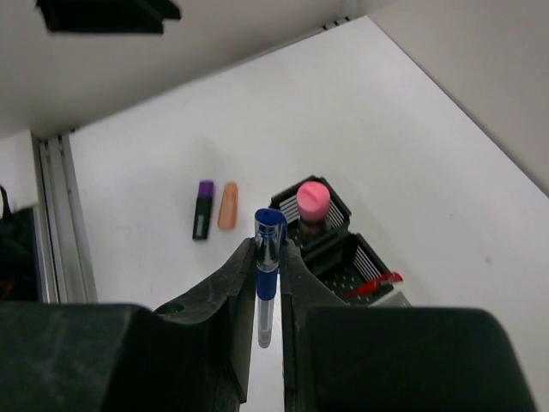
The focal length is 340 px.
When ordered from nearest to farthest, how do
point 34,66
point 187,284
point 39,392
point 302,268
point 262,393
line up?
point 39,392 < point 302,268 < point 262,393 < point 187,284 < point 34,66

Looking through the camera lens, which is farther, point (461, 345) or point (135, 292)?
point (135, 292)

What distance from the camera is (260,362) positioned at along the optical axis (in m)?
0.452

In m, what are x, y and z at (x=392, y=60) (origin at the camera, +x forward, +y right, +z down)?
(0.689, 0.227, -0.295)

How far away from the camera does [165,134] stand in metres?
0.659

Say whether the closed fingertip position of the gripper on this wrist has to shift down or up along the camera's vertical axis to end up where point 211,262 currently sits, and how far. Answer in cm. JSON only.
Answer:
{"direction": "down", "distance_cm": 7.2}

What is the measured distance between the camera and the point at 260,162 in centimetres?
60.4

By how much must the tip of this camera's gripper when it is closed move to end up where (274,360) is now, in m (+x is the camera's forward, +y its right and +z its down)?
(0.302, -0.004, 0.191)

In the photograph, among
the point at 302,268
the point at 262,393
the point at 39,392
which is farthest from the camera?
the point at 262,393

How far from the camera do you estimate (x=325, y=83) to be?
677 mm

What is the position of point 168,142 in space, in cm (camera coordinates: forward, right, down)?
(64.7, -21.9, -11.7)

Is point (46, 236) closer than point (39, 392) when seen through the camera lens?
No

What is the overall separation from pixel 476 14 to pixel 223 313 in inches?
23.77

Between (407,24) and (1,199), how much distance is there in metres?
0.833

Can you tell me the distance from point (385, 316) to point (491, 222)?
0.566m

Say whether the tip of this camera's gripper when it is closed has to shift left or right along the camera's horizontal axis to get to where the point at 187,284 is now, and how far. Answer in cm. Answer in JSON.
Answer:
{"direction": "left", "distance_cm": 13.9}

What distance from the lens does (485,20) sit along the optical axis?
0.486 m

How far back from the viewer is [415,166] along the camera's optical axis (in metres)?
0.567

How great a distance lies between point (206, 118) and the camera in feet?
2.186

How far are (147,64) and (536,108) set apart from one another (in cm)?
69.5

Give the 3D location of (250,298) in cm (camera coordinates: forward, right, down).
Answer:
(12.0, -1.1, 3.4)

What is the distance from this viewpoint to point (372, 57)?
69.9 centimetres

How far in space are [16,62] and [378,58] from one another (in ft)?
2.237

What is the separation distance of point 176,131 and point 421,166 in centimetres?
45.9

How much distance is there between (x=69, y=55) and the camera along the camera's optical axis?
0.617 meters

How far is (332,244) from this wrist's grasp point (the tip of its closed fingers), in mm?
269

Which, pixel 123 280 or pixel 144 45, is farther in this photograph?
pixel 144 45
